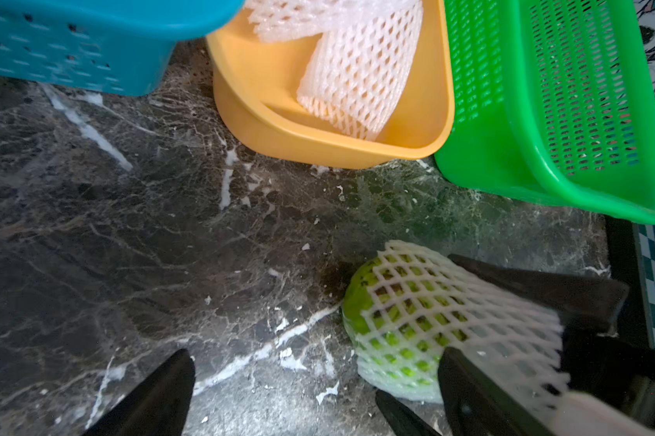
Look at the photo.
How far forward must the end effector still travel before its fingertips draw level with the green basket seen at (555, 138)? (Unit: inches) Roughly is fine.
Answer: 11 in.
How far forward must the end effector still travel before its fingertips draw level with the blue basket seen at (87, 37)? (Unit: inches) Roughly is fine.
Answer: 2 in.
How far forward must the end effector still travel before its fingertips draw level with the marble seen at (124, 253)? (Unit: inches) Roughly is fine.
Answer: 2 in.
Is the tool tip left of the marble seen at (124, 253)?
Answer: No.
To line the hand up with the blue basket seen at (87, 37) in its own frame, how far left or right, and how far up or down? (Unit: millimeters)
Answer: Left by 80 mm / up by 98 mm.
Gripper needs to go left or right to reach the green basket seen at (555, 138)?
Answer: Right.
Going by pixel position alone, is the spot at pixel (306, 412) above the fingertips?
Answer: No.
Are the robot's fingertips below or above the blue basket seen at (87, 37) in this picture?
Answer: Below.
